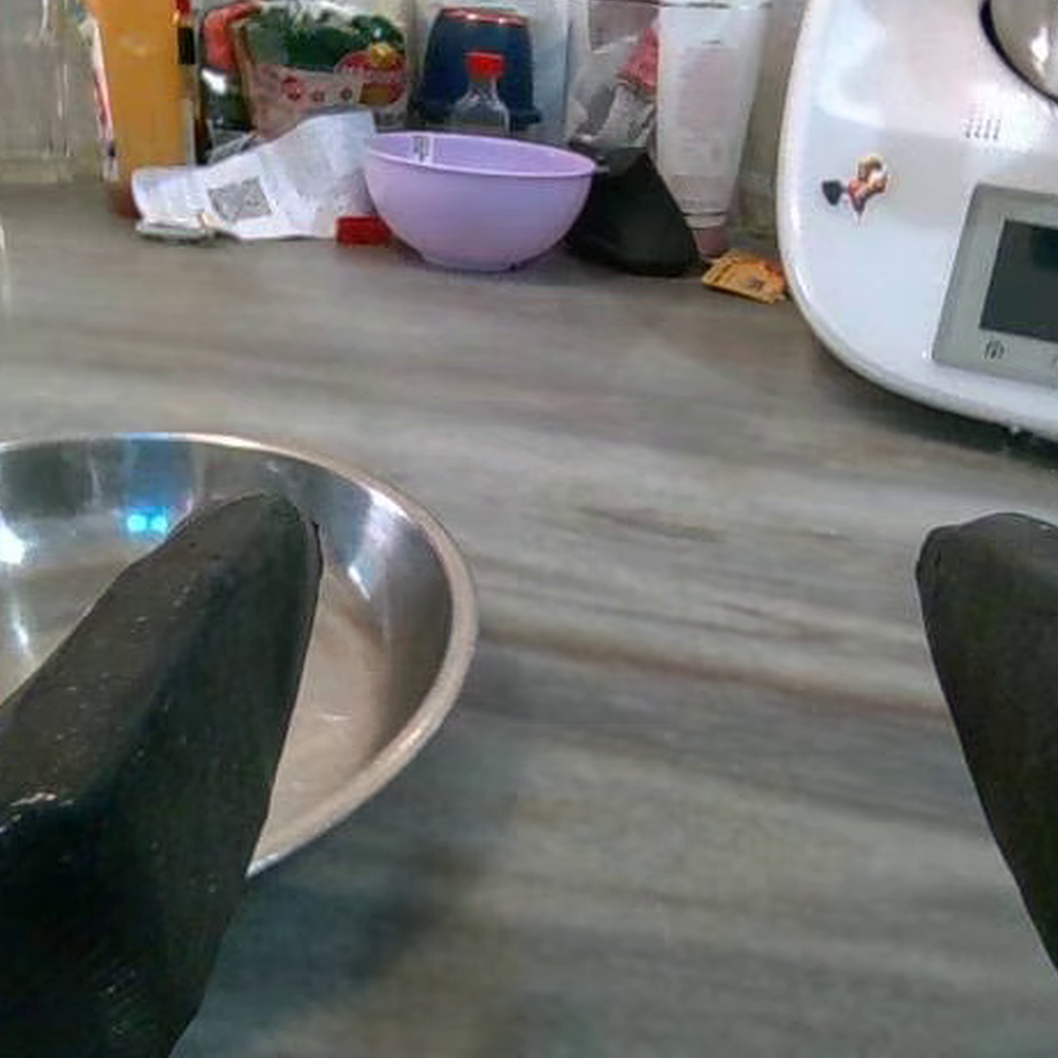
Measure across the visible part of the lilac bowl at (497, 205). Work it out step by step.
Actual size ≈ 12.0 cm
Opposite edges: (371, 194), (577, 212)
Size in pixels = √((577 - 371)² + (212 - 194)²) = 207 px
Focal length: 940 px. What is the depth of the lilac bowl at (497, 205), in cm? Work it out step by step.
Distance = focal length × actual size / size in pixels = 940 × 12.0 / 207 = 54.5 cm
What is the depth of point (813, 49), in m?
0.431
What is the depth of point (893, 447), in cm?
37.4
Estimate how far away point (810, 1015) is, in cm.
15.8
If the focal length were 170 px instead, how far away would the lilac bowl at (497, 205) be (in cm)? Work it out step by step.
Distance = focal length × actual size / size in pixels = 170 × 12.0 / 207 = 9.9 cm
